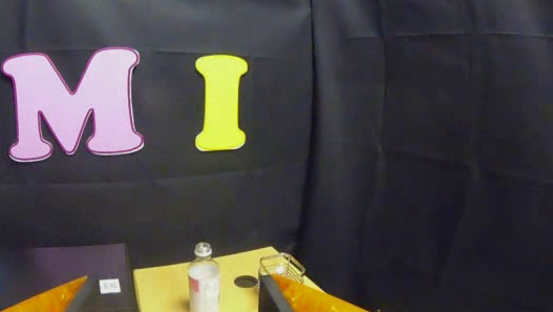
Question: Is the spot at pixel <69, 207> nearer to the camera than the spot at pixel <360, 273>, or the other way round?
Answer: Measured from the camera, the closer of the spot at pixel <360, 273> and the spot at pixel <69, 207> is the spot at pixel <69, 207>.

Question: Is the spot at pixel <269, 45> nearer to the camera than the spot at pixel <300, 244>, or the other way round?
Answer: Measured from the camera, the closer of the spot at pixel <300, 244> and the spot at pixel <269, 45> is the spot at pixel <269, 45>.

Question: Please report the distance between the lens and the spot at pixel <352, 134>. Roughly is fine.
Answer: The spot at pixel <352, 134> has a depth from the camera of 1136 millimetres.

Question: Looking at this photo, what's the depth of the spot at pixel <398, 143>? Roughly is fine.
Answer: The spot at pixel <398, 143> lies at roughly 1003 millimetres from the camera.

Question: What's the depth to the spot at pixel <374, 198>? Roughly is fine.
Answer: The range from the camera to the spot at pixel <374, 198> is 1086 millimetres.

